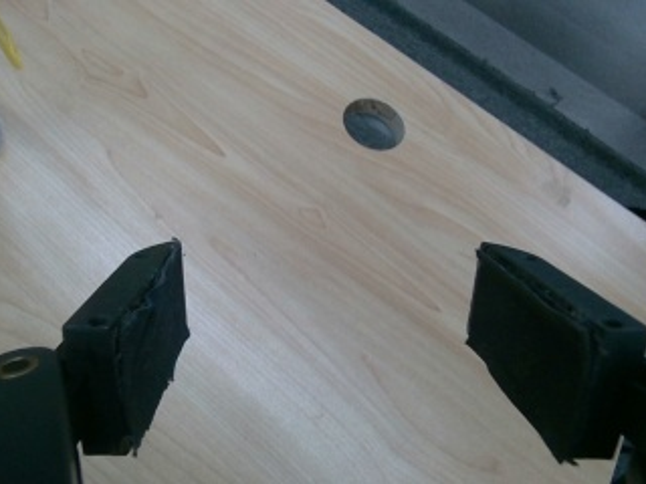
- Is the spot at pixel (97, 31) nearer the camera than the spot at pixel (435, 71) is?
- yes
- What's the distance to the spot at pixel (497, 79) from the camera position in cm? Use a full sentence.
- The photo places the spot at pixel (497, 79) at a depth of 133.8 centimeters.
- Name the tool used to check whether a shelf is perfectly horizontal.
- A spirit level
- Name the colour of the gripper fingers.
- Black
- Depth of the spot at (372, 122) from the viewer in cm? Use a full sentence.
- In camera coordinates, the spot at (372, 122) has a depth of 34.8 centimeters.
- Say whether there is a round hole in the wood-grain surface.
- Yes
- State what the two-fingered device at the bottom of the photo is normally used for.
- Gripping and picking up objects
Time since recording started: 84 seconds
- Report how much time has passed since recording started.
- 84 seconds
